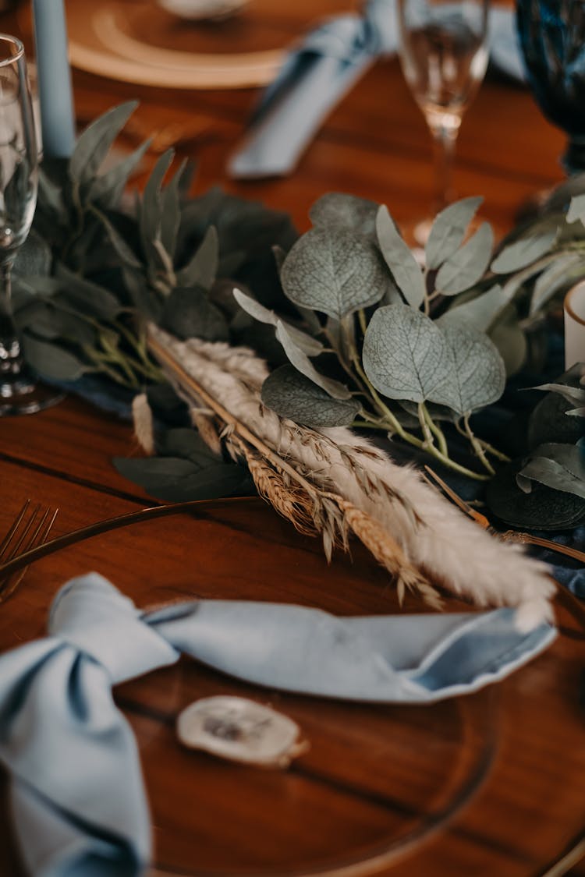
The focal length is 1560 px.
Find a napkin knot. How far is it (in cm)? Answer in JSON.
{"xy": [108, 629], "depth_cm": 77.6}
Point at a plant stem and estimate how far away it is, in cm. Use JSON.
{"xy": [477, 446], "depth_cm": 92.4}
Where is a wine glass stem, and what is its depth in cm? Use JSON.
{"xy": [444, 161], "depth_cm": 133.3}
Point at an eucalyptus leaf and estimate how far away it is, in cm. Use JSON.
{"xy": [182, 478], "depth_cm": 95.1}
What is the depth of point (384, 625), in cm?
79.3
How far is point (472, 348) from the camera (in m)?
0.913
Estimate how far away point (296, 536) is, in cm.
86.4
